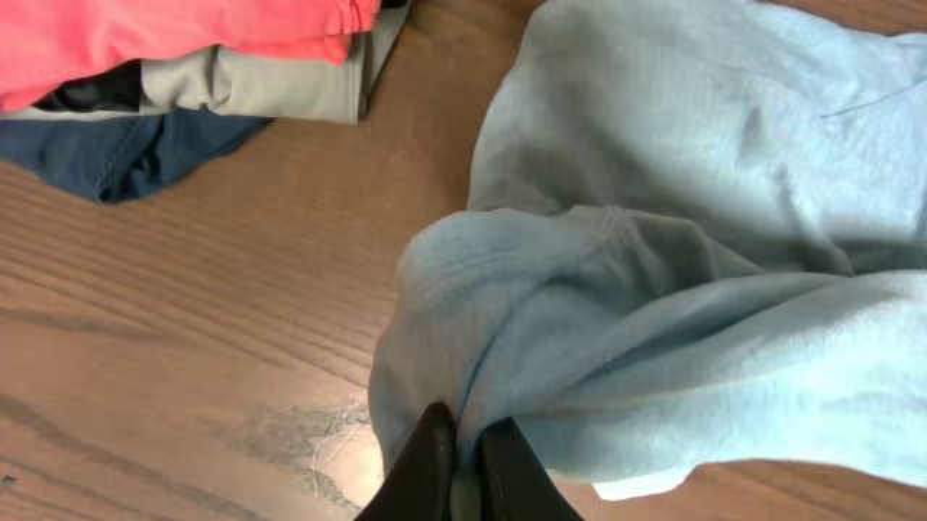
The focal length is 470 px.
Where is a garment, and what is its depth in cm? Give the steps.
Position in the image: (239, 84)
Edge pixels: (146, 114), (384, 63)
Apparent size = sqrt((384 - 146)^2 + (114 - 63)^2) = 243 px
Real size: about 11.0 cm
Distance = focal length * real size / apparent size = 470 * 11.0 / 243 = 21.3 cm
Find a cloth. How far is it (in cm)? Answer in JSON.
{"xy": [700, 277], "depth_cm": 21.8}
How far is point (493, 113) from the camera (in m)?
0.225
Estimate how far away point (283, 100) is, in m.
0.211
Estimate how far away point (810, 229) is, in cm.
23.0
